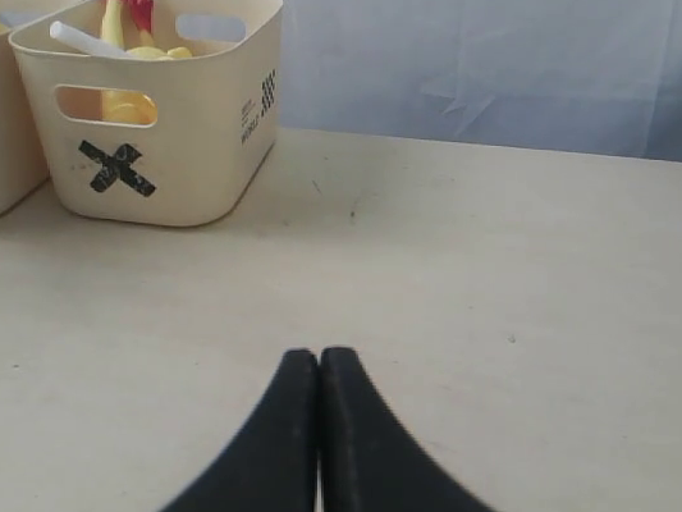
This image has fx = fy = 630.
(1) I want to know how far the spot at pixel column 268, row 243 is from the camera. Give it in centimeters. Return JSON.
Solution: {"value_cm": 50.0}
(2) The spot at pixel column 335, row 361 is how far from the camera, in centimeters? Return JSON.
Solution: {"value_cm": 11.1}
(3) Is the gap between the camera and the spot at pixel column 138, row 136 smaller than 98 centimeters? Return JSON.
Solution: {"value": true}
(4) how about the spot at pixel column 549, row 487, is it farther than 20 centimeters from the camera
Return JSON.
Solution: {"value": true}
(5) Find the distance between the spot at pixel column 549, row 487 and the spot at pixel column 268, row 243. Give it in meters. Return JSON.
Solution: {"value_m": 0.268}
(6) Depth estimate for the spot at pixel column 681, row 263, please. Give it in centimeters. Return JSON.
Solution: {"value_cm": 49.9}
